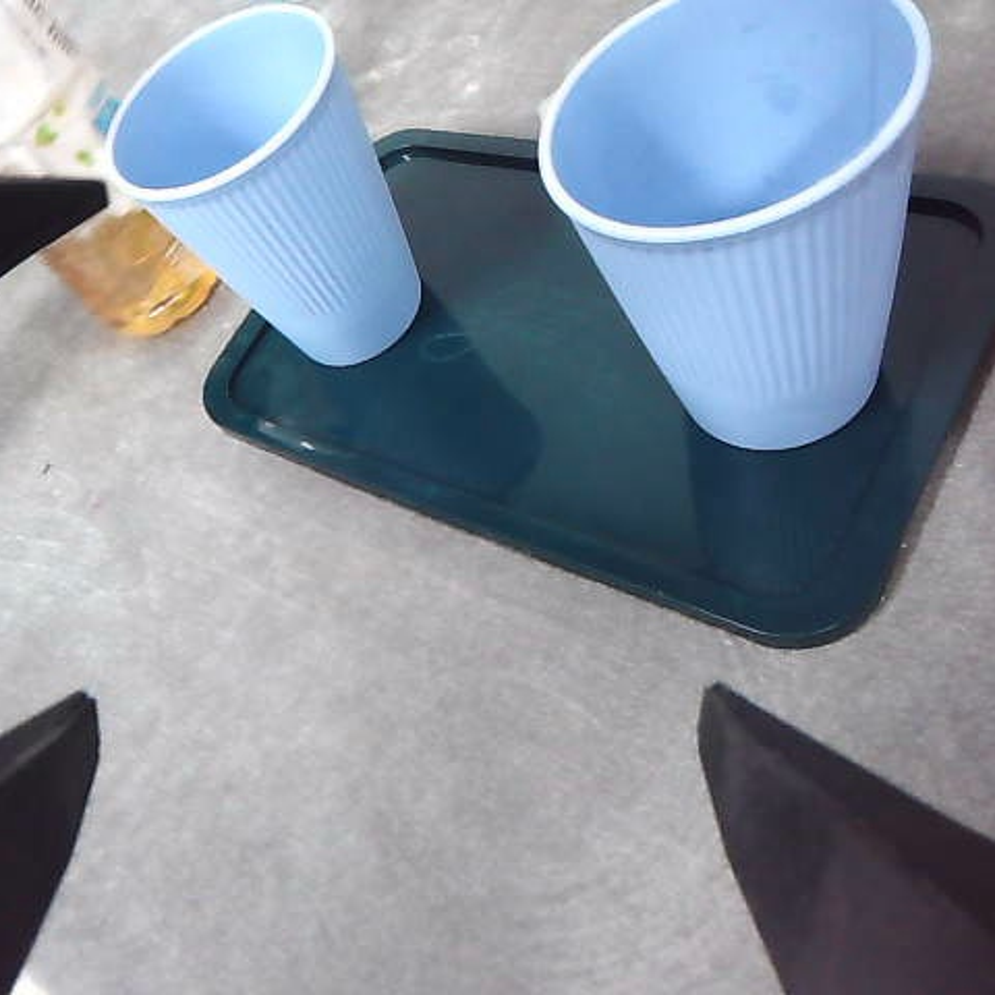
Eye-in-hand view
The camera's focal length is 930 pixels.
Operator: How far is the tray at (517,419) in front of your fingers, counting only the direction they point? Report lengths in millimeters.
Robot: 210mm
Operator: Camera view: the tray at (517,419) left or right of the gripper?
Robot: right
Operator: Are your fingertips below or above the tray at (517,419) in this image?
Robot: below
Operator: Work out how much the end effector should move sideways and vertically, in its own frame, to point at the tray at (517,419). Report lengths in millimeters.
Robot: right by 41mm; down by 22mm
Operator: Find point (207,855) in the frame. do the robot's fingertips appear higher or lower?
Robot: higher
